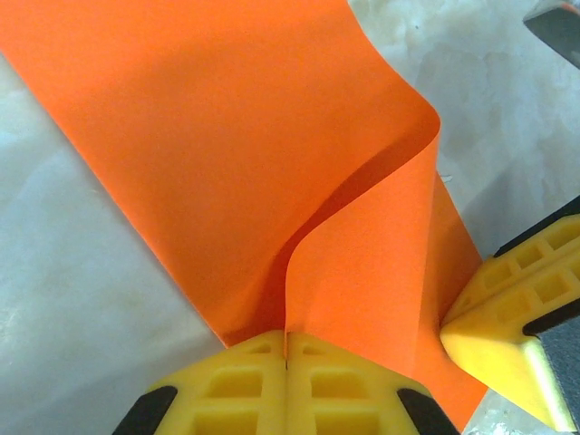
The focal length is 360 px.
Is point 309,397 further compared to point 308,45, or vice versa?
point 308,45

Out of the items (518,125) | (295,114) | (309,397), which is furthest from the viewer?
(518,125)

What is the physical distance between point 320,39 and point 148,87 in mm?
56

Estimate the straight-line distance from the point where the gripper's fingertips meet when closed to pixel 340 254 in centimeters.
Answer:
3.1

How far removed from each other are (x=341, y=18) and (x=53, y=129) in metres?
0.092

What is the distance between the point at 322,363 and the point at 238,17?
9.3cm

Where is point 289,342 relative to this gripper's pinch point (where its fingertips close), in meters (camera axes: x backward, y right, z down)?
(0.010, 0.000, -0.006)

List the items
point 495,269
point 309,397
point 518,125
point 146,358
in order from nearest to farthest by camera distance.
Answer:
point 309,397 < point 146,358 < point 495,269 < point 518,125

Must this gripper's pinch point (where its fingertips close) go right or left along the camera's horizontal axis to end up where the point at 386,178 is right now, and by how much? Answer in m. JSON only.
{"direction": "right", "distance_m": 0.032}

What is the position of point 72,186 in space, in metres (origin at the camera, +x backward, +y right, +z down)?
(-0.079, -0.047, -0.008)

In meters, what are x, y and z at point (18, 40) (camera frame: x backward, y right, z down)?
(-0.076, -0.057, -0.039)

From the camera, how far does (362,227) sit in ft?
0.357

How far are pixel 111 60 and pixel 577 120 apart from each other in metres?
0.222

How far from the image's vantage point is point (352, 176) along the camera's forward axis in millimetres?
114

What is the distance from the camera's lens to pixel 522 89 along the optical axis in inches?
6.47

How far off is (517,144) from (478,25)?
0.055 metres

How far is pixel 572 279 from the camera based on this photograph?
0.317 ft

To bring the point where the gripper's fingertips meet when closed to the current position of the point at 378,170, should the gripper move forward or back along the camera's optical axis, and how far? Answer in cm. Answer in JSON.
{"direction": "forward", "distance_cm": 2.5}

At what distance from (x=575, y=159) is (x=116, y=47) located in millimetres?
215

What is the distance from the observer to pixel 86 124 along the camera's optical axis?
81 mm

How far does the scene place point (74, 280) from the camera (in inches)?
3.09

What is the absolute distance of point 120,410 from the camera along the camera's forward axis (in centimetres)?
8.1

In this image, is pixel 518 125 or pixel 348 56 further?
pixel 518 125

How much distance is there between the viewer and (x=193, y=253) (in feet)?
0.295

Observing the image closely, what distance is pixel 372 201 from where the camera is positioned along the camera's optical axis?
4.39 inches

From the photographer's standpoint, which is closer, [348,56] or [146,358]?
[146,358]

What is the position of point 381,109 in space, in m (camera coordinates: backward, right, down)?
(-0.121, 0.033, -0.038)
